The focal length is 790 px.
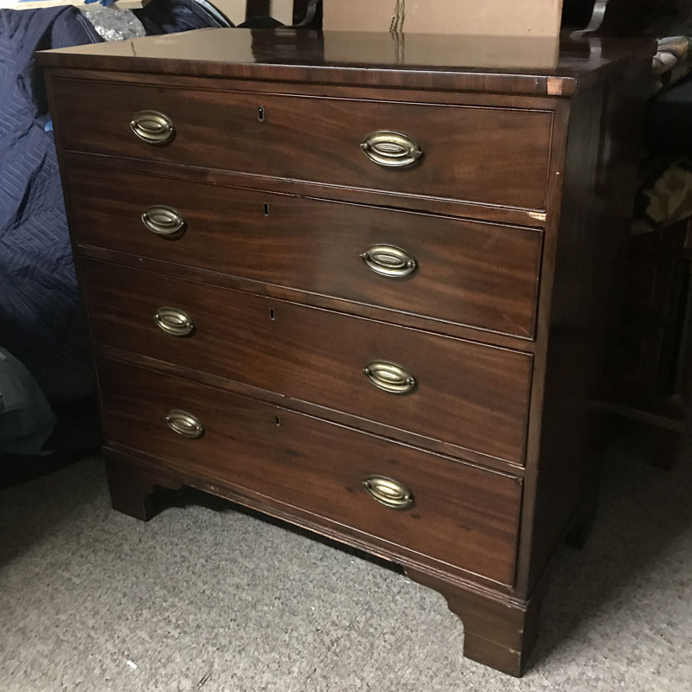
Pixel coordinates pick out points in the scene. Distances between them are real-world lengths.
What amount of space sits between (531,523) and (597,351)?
0.32 metres

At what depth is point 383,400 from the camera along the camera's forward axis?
3.85ft

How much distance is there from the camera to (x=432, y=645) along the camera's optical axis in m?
1.28

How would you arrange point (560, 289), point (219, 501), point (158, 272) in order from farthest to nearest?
point (219, 501) > point (158, 272) > point (560, 289)

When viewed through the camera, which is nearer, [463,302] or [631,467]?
[463,302]

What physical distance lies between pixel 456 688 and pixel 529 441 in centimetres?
42

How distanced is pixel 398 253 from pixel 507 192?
17cm

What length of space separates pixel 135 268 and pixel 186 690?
0.68 metres

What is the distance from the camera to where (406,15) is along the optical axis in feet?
4.65

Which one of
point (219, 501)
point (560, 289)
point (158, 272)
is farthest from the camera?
point (219, 501)

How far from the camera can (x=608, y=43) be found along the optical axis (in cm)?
118

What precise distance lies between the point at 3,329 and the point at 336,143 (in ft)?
2.90

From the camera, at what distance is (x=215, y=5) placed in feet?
6.43

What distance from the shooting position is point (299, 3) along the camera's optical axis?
1.84 meters

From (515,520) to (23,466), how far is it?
106 centimetres

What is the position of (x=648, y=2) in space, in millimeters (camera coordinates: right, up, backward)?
(585, 665, -1532)

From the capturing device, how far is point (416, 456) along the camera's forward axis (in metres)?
1.18

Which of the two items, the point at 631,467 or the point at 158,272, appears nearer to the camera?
the point at 158,272

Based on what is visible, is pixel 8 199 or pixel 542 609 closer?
pixel 542 609

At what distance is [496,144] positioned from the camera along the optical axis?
0.94 m

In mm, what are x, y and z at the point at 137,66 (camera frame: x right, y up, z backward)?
(-306, 409, -1159)

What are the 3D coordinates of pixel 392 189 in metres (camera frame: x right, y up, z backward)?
(0.06, 0.20, -1.03)

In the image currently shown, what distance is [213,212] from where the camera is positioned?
121 centimetres
